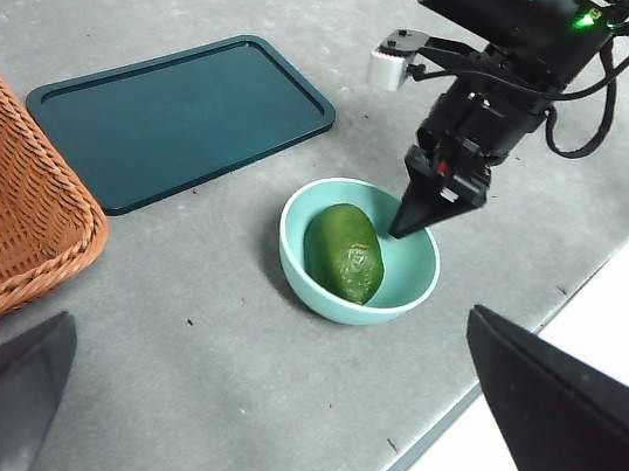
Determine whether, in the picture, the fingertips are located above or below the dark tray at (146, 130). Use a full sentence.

The fingertips appear below the dark tray at (146, 130) in the picture.

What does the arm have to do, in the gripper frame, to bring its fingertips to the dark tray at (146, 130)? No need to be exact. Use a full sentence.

Measured from the fingertips in gripper coordinates, the dark tray at (146, 130) lies 12 centimeters left, 4 centimeters down and 38 centimeters forward.

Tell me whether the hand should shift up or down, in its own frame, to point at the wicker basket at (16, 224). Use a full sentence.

To aim directly at the wicker basket at (16, 224), the end effector must shift, in its own frame, down.

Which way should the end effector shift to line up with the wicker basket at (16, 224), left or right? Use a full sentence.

The wicker basket is positioned to the gripper's left.

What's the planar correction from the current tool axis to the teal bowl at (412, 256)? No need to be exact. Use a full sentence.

The sideways and vertical offset from the gripper's axis to the teal bowl at (412, 256) is 11 centimeters right and 12 centimeters down.

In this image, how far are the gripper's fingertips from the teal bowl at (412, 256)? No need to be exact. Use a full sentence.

The straight-line distance between the gripper tips and the teal bowl is 31 centimeters.

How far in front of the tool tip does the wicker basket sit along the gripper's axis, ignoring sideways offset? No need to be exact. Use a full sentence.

The gripper's remaining advance to be level with the wicker basket is 26 centimeters.

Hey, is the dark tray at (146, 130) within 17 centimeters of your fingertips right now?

No

